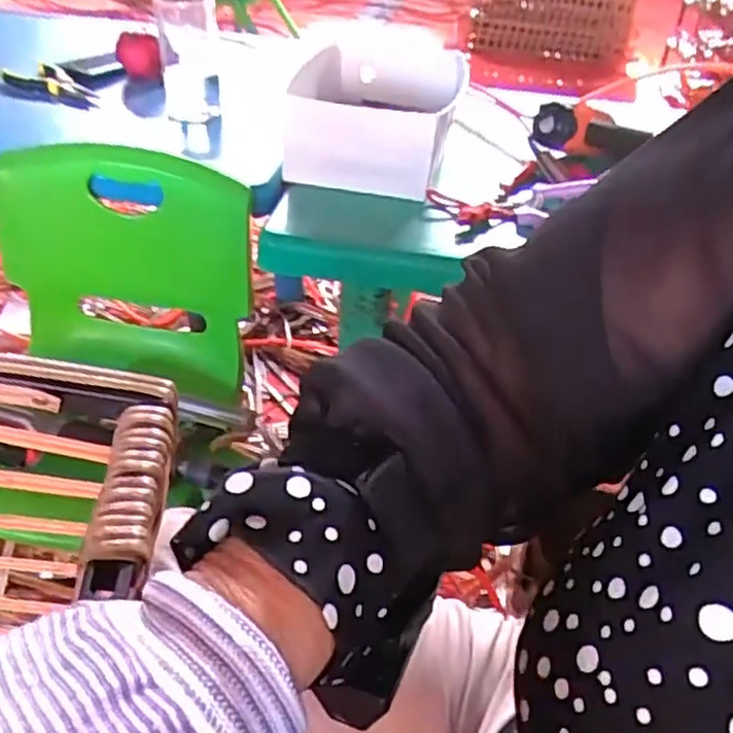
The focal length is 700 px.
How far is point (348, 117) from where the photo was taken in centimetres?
69.8

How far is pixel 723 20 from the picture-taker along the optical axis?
228.5cm

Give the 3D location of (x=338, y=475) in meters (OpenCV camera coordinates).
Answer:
(-0.009, 0.036, 0.234)

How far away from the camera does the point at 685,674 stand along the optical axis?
180mm

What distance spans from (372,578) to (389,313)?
61.2 centimetres

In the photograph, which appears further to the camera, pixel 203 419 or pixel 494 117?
pixel 494 117

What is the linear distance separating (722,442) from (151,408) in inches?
8.51

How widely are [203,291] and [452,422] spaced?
0.616 m

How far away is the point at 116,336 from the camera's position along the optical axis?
86.0cm

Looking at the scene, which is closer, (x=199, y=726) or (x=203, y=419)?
(x=199, y=726)

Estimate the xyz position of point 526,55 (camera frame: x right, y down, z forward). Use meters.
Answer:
(0.571, -1.112, 2.511)

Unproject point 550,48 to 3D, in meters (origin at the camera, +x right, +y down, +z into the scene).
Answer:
(0.653, -1.129, 2.500)

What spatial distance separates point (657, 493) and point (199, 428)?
23.93 inches

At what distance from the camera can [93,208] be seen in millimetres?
780

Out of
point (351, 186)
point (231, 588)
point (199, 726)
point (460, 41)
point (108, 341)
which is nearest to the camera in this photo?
point (199, 726)

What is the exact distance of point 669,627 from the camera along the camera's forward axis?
188 mm

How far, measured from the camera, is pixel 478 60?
2.422 m

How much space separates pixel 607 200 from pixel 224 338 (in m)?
0.649

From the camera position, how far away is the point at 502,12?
8.410ft

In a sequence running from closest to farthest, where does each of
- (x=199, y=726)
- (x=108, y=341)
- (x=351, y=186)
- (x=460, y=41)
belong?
(x=199, y=726) → (x=351, y=186) → (x=108, y=341) → (x=460, y=41)

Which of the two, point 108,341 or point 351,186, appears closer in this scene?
point 351,186

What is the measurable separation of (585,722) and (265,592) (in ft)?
0.326

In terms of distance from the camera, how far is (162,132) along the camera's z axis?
892 mm
